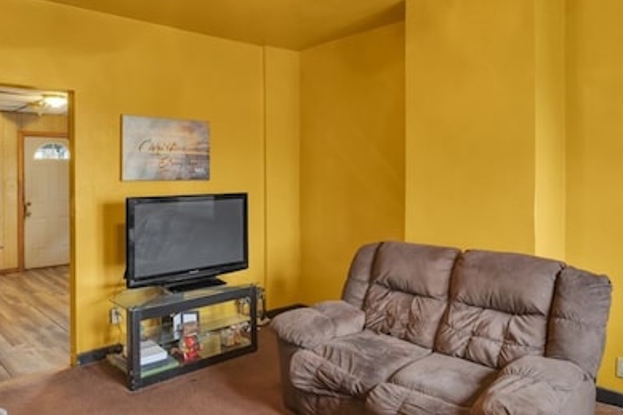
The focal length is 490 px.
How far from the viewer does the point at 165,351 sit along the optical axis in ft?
11.9

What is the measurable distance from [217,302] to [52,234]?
4922 mm

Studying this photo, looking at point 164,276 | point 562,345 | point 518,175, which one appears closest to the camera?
point 562,345

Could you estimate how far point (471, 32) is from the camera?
3.09 metres

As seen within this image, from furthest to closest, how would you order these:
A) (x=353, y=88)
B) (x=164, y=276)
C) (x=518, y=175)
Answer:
(x=353, y=88) > (x=164, y=276) > (x=518, y=175)

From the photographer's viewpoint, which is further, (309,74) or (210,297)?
(309,74)

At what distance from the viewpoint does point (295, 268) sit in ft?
16.5

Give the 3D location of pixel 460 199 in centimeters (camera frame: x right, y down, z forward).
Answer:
(99, -6, 325)

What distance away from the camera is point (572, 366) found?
7.44ft

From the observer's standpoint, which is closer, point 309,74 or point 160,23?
point 160,23

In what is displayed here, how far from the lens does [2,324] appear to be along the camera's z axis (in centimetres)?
477

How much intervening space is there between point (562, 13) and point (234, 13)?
2.30 metres

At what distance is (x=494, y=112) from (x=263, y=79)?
239 cm

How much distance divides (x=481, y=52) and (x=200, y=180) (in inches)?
98.7

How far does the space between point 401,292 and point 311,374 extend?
2.48 ft

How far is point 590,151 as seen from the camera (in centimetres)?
302

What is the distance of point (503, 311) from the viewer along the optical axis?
2.61 metres

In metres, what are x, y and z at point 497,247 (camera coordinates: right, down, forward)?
(1.16, 0.24, 3.08)

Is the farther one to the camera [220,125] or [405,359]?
[220,125]

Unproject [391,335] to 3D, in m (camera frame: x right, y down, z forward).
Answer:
(0.47, 0.74, 2.94)

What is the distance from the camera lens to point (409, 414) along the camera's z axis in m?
2.17

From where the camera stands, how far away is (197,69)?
422 centimetres

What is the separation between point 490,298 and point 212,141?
8.92ft
